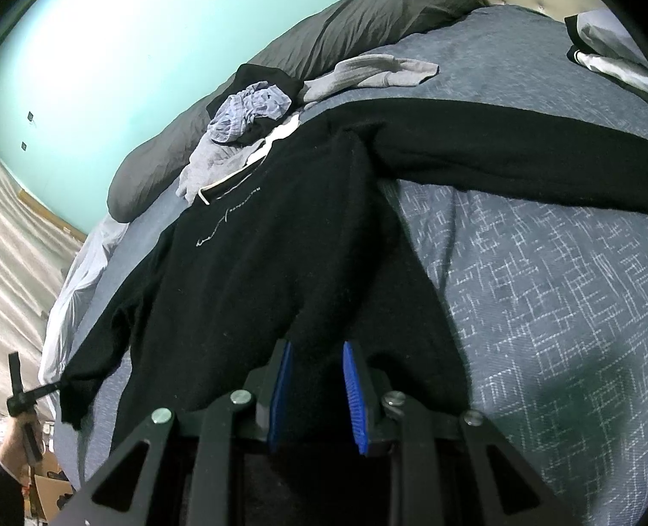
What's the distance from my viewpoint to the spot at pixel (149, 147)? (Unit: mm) Looks like 924 mm.
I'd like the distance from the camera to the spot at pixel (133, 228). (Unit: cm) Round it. The spot at pixel (133, 228) sits about 97 cm away.
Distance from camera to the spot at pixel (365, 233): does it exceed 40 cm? No
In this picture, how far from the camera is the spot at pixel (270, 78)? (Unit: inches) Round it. Depth: 26 in.
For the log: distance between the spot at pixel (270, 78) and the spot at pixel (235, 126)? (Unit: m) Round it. Close to 0.32 m.
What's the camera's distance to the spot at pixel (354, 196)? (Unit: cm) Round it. 19 cm or so.
